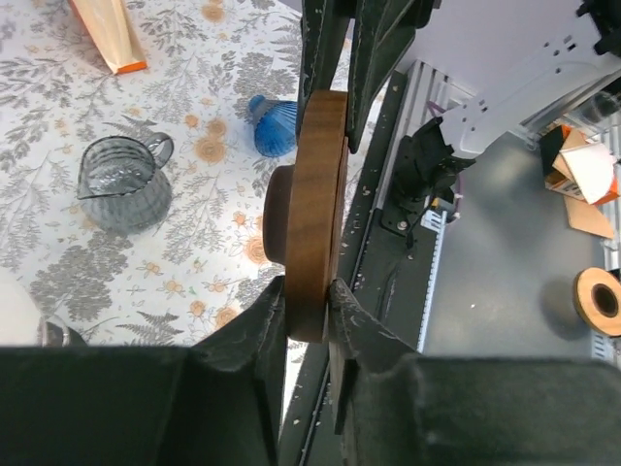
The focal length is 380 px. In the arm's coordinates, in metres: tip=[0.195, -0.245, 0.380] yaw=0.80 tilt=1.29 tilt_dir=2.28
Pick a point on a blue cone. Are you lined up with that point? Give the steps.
Blue cone: pixel (273, 116)
Going straight down, the gripper lands at: (222, 362)
Error right in the image ~ 0.030 m
Error up in the image ~ 0.326 m
Image right, in the arm's axes = (cos(yaw), sin(yaw)) = (cos(0.80), sin(0.80)) = (0.697, 0.717)
Image up, in the arm's axes = (-sin(yaw), cos(yaw)) = (-0.717, 0.697)
Move = error right * image right + error up * image up = 0.030 * (0.697, 0.717) + 0.326 * (-0.717, 0.697) = (-0.213, 0.249) m
New position = tip + move = (0.195, -0.245) + (-0.213, 0.249) = (-0.018, 0.004) m
Distance to move = sqrt((-0.213)**2 + 0.249**2) = 0.328 m
Lined up (within 0.02 m)? 0.328 >= 0.02, so no
